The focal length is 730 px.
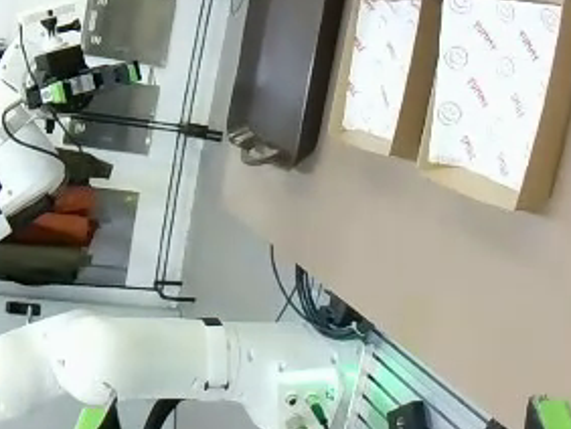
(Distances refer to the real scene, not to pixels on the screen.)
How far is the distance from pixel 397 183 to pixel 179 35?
360.7cm

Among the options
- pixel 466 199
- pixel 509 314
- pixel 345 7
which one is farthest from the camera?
pixel 345 7

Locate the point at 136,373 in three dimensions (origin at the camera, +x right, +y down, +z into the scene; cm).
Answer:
(-18.7, 19.8, 89.2)

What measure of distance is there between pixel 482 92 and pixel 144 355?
56.5cm

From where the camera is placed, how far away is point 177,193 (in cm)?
425.1

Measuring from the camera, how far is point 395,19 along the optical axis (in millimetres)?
640

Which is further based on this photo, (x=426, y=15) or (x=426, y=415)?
(x=426, y=415)

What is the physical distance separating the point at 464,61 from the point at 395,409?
1.515 ft

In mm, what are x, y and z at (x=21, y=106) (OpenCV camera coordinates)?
(-348, -142, 919)

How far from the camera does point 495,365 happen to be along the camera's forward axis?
497 mm

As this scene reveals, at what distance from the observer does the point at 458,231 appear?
0.556m

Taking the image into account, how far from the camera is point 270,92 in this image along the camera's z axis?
0.970 m

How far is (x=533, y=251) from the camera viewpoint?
1.550 ft

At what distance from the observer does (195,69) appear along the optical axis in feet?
13.516

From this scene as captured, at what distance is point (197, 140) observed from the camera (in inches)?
166.75

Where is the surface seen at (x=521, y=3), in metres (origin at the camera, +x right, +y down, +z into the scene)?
(0.163, -0.147, 0.477)

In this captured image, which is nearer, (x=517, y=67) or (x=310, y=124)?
(x=517, y=67)

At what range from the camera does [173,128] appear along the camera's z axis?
4150 millimetres

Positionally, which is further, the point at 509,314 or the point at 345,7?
the point at 345,7

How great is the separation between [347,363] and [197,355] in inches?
7.90

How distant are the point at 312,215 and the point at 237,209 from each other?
0.841ft

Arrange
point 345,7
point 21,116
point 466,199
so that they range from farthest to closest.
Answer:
1. point 21,116
2. point 345,7
3. point 466,199

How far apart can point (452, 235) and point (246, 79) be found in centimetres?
56.3
